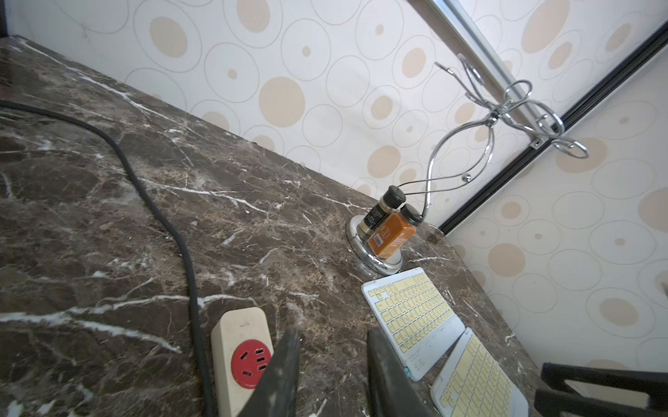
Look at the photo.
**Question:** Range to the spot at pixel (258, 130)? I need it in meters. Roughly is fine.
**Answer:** 0.56m

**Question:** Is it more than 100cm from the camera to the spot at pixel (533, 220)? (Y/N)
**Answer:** N

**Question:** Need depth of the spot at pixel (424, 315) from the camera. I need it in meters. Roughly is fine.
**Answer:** 0.45m

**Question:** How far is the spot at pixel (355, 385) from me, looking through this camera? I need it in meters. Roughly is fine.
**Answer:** 0.28m

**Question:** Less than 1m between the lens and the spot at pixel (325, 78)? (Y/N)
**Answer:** Y

